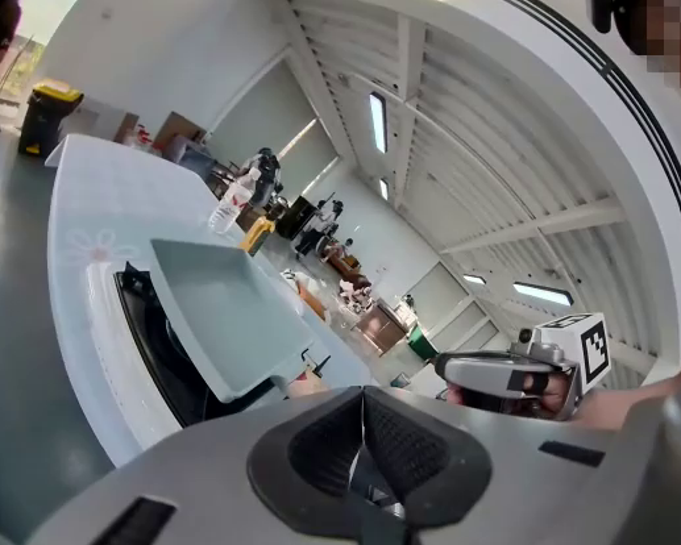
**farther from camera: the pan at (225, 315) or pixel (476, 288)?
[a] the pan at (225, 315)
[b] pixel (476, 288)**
b

